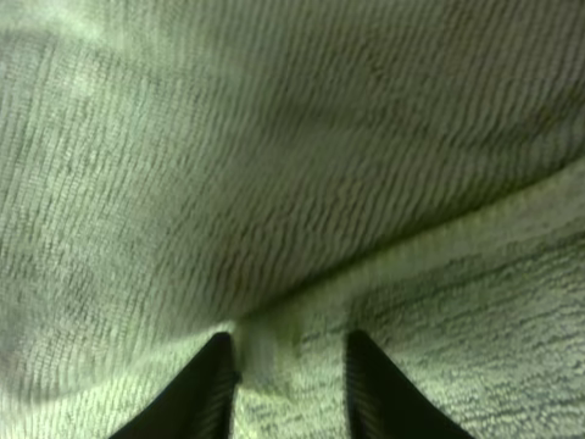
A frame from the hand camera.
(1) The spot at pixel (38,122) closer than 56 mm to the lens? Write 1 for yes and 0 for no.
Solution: 0
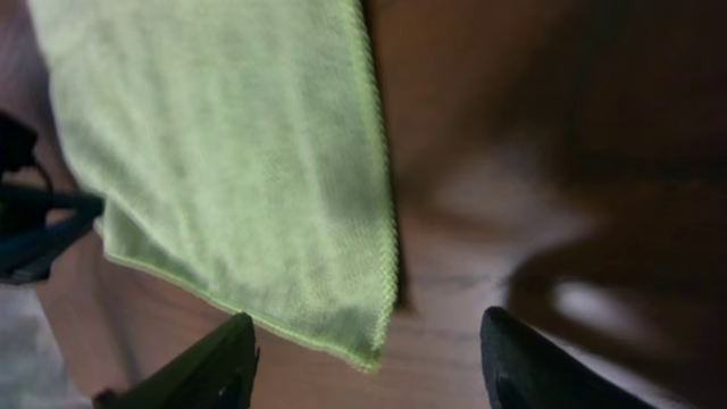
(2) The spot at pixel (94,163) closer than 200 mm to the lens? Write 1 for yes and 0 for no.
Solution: 0
